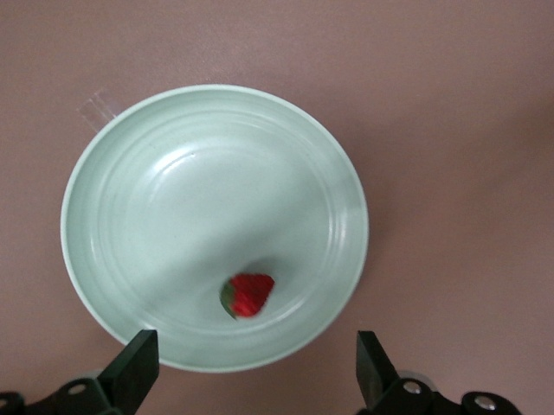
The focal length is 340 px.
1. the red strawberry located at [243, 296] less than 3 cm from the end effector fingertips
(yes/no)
No
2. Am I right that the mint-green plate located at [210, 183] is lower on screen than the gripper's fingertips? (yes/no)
No
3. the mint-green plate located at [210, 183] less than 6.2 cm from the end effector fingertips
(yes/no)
No
